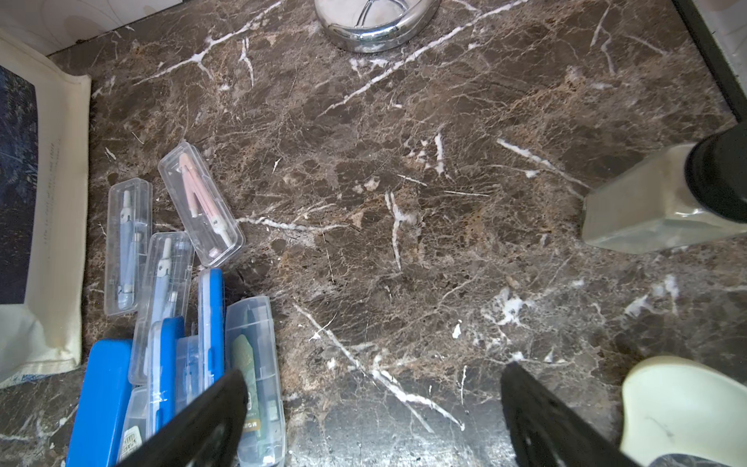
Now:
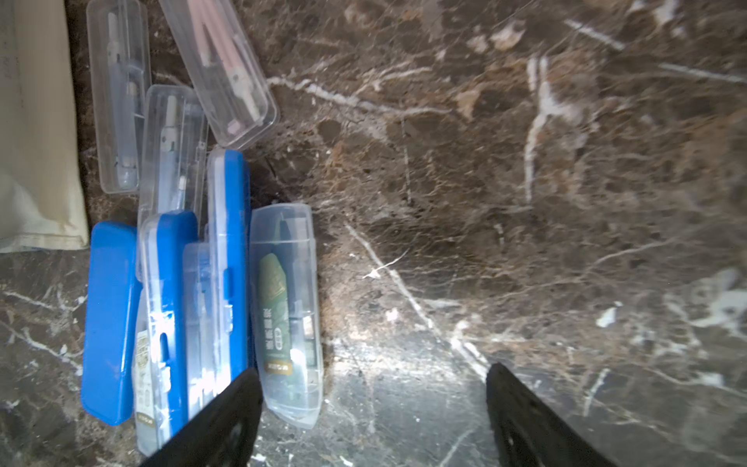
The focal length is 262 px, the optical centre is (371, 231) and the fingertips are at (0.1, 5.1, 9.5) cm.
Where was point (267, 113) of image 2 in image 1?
[237, 240]
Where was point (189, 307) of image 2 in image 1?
[179, 387]
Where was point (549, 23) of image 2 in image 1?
[391, 176]
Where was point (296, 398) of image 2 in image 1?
[265, 452]
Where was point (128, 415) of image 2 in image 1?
out of view
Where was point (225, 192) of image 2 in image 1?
[209, 295]
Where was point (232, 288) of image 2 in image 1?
[214, 362]
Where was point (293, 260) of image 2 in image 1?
[258, 337]
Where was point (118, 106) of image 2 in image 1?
[125, 250]
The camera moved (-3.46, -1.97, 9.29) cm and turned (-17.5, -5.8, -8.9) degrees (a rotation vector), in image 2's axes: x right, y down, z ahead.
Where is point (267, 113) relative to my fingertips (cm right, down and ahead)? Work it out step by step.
Same point in image 1: (237, 240)
Lens distortion: small, but non-square pixels can throw off triangulation
Depth by eye ≈ 16.9 cm
Right of the camera ≈ -6.8 cm
Down from the camera ≈ -7.2 cm
Offset = (right, down, depth) − fingertips = (-6.8, -7.2, 16.9) − (0.1, 5.1, 9.5) = (-6.9, -12.3, 7.4) cm
Between the fingers? no
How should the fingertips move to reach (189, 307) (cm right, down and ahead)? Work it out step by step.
Same point in image 1: (179, 387)
Lens distortion: small, but non-square pixels can throw off triangulation
Depth by eye ≈ 15.7 cm
Right of the camera ≈ -11.0 cm
Down from the camera ≈ 4.2 cm
Offset = (right, down, depth) − fingertips = (-11.0, 4.2, 15.7) − (0.1, 5.1, 9.5) = (-11.1, -0.9, 6.2) cm
Between the fingers? no
